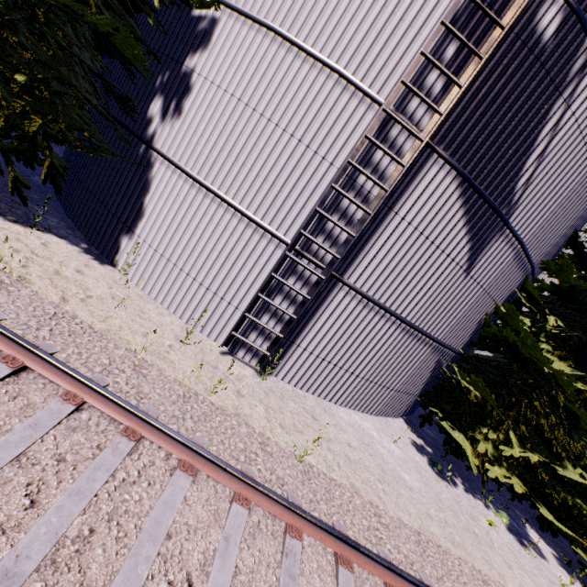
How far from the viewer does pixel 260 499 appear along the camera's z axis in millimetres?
3654

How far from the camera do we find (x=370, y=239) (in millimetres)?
6145

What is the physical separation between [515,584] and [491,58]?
32.6ft

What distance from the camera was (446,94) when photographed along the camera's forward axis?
17.8 ft

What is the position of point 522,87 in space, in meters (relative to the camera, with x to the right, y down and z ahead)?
(4.28, -3.85, 5.49)

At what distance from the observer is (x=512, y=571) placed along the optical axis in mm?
6008

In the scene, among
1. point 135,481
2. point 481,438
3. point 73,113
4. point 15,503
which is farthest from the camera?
point 481,438

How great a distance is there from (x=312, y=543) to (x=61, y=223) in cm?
837

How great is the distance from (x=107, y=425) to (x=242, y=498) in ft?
5.96

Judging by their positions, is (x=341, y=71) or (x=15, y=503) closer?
(x=15, y=503)

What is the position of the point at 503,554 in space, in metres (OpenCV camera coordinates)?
(4.54, 5.65, 6.35)

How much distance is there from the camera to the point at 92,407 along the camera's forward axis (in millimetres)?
3496

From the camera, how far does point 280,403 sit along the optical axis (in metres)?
6.19

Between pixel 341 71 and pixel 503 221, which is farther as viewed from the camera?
pixel 503 221

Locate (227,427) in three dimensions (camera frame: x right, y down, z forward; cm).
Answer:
(-104, 210, 459)

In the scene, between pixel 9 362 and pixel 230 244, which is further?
pixel 230 244

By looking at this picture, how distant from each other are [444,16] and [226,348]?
7.33m

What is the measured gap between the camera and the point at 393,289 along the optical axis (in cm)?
663

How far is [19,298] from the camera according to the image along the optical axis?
4.32m

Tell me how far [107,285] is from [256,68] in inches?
206

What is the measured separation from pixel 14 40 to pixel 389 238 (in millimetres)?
7544

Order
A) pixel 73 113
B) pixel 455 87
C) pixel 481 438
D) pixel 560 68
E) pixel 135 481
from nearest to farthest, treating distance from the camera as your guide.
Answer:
pixel 135 481, pixel 455 87, pixel 560 68, pixel 73 113, pixel 481 438

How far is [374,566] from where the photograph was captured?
3801 millimetres
